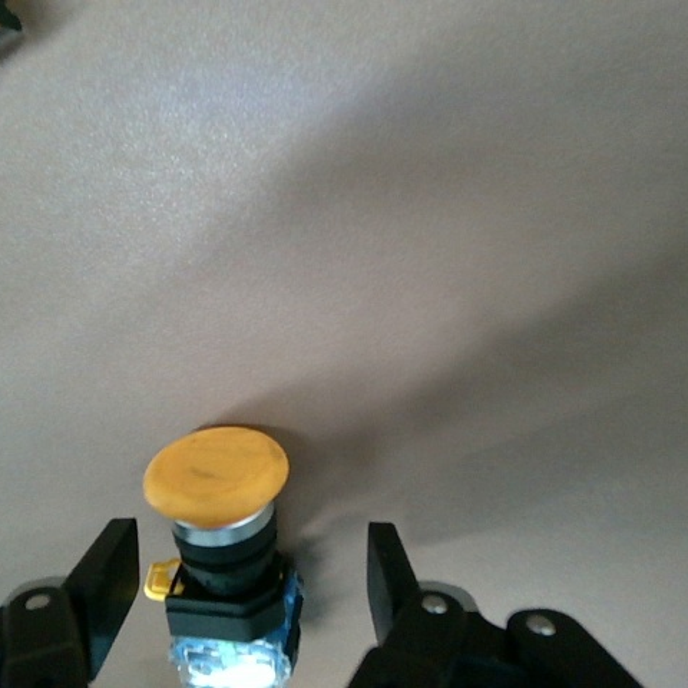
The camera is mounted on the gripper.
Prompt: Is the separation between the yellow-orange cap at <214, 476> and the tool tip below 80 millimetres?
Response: yes

